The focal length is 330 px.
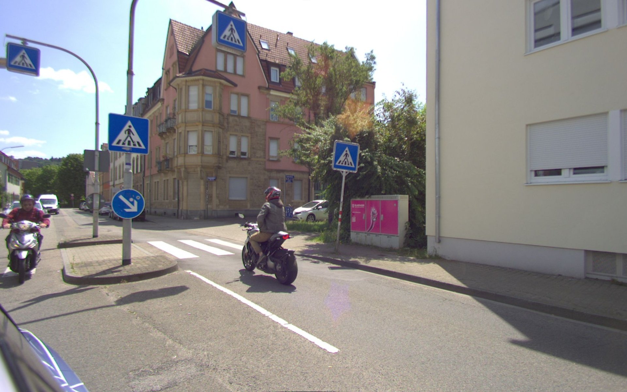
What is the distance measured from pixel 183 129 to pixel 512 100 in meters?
23.0

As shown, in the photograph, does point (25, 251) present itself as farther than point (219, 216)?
No

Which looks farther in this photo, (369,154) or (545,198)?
(369,154)

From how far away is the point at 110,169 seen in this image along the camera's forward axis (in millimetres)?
55241

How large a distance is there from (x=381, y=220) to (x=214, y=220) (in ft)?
40.6

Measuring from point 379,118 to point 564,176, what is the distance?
659 cm

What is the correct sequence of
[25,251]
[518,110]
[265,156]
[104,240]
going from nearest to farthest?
[25,251] → [518,110] → [104,240] → [265,156]

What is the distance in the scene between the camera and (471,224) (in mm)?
7852

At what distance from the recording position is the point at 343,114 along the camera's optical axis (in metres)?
10.4

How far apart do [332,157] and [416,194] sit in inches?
119

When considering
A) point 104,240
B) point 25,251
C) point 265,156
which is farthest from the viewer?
point 265,156

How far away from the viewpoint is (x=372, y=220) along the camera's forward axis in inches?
410

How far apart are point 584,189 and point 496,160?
1676mm

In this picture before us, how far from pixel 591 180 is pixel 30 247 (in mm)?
11046

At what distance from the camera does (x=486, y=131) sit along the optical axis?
25.0 ft

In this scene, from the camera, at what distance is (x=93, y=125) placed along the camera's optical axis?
37.6 feet

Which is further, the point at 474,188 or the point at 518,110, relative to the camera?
the point at 474,188

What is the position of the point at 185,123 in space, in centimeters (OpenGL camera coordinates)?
(-949, 533, -2506)

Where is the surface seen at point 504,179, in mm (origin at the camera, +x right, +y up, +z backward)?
(4391, 345, -7292)

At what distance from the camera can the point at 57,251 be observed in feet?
25.2

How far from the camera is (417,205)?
33.3 feet

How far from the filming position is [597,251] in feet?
20.5

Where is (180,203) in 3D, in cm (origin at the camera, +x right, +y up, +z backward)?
(-1023, -69, -2599)
